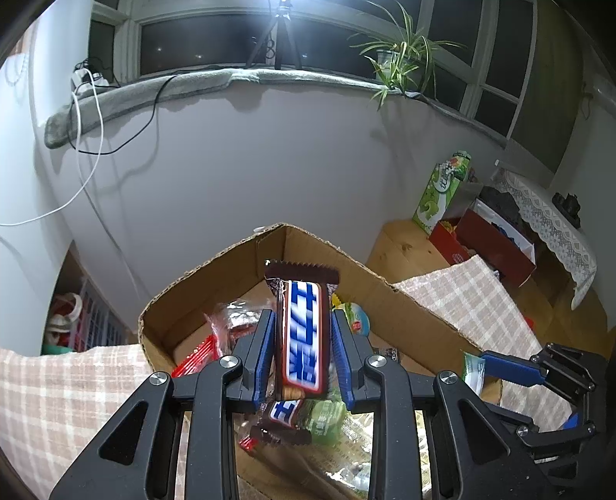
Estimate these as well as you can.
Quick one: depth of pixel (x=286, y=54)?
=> 40.4 cm
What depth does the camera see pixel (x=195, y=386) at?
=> 6.2 cm
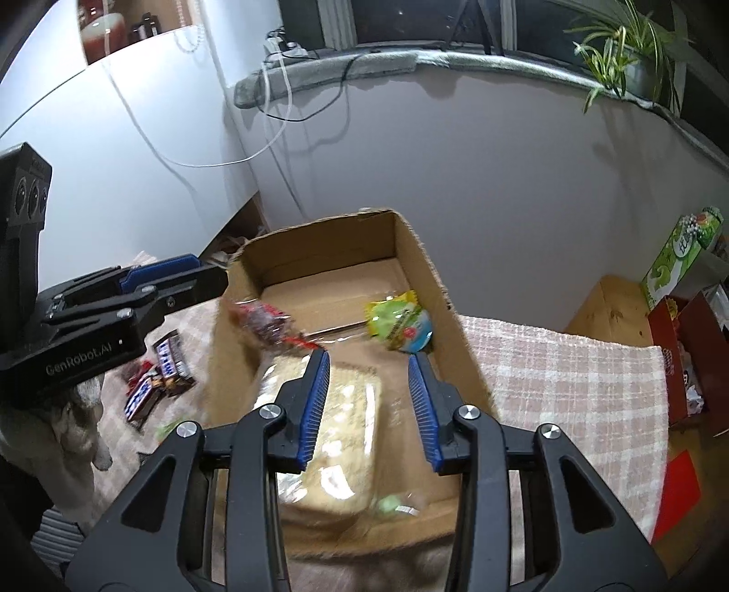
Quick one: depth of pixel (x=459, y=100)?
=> 39.1 cm
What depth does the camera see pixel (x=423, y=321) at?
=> 21.9 cm
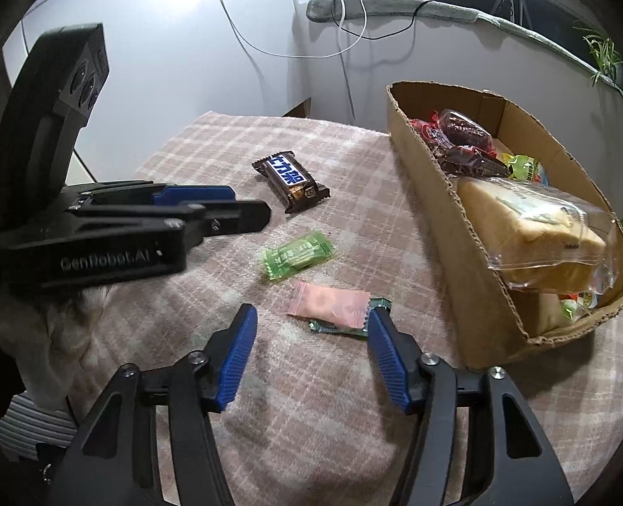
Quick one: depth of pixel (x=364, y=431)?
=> 10.0 cm
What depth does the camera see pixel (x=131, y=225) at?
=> 6.8 cm
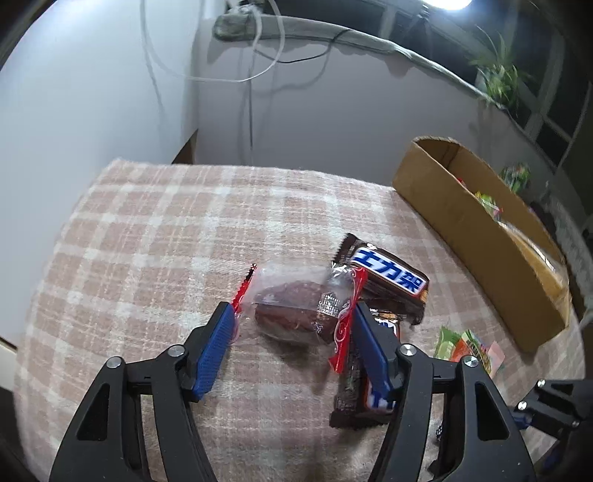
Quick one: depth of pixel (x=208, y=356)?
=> 7.4 cm
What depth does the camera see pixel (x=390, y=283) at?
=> 13.1 cm
